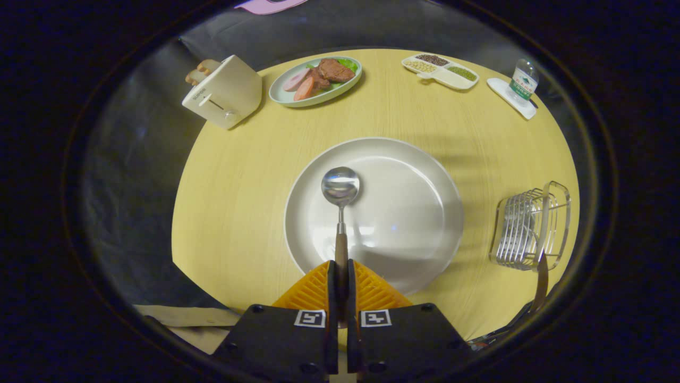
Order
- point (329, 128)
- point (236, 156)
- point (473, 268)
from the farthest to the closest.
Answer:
point (236, 156)
point (329, 128)
point (473, 268)

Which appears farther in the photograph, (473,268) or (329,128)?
(329,128)

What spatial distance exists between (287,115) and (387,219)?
0.279 meters

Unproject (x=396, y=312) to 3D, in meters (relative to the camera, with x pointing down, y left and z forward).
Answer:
(0.062, -0.025, 0.063)

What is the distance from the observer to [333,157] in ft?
0.692

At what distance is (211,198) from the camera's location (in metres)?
0.295

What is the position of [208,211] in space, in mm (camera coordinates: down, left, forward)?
(33, 289, 289)

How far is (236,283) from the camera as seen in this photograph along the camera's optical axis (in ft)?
0.754

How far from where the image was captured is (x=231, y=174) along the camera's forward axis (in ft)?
0.944

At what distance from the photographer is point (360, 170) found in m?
0.213

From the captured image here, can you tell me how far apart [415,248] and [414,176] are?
96mm

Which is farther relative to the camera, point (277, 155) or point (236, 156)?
point (236, 156)

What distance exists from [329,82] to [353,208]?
27.8cm

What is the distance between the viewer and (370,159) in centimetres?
21.3

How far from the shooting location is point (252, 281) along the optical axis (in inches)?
8.73

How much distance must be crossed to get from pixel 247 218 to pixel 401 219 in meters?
0.228

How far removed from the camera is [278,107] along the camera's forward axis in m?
0.301

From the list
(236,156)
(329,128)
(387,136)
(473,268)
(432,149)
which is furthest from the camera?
(236,156)

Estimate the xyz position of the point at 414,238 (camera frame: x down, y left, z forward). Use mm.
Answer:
(50, -79, 179)

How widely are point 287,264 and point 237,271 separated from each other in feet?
0.384

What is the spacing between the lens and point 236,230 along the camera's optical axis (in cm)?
25.2

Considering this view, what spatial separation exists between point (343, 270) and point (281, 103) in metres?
0.324

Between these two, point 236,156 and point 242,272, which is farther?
point 236,156
